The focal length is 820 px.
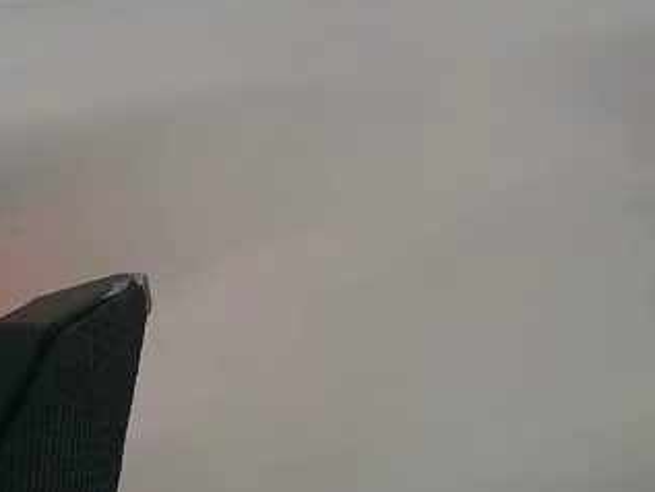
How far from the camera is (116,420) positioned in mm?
92

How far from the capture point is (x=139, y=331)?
102 mm

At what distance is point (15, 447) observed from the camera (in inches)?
2.63

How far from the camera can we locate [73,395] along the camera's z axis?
0.079m

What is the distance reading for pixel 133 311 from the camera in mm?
100

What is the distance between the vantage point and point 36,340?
0.077 meters

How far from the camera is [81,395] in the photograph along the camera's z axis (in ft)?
0.266
